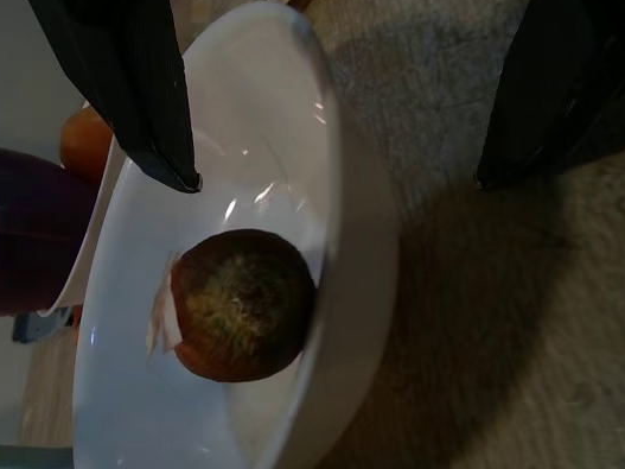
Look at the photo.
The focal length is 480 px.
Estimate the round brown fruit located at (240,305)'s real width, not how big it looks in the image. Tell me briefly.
Just about 0.9 inches.
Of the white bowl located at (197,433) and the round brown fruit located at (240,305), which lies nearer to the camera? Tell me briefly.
The round brown fruit, it seems.
